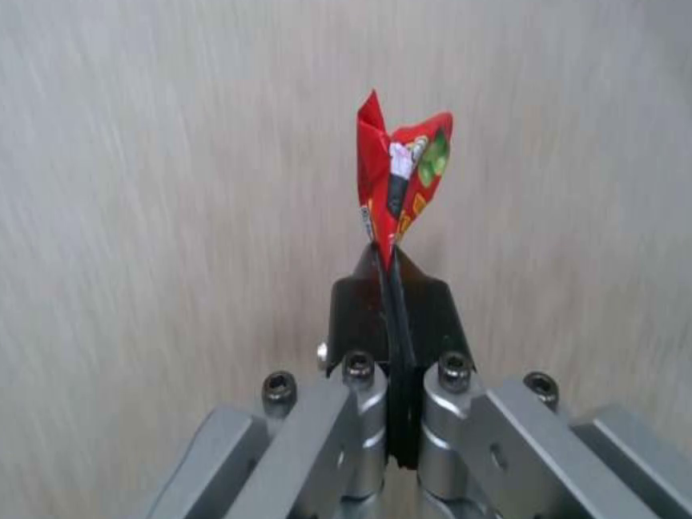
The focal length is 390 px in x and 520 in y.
Depth reading at the spot at <444, 146>?
about 13.8 cm
how far apart the red snack wrapper located at <400, 173> and the spot at <425, 164>
about 1.0 cm
Is the red snack wrapper located at <400, 173> nearer than 22 cm to the camera or not?
yes
Given the spot at <372, 390> and the spot at <425, 164>, return the one farther from the camera.
the spot at <425, 164>
What's the depth of the spot at <385, 208> in this frame?
about 13.6 cm
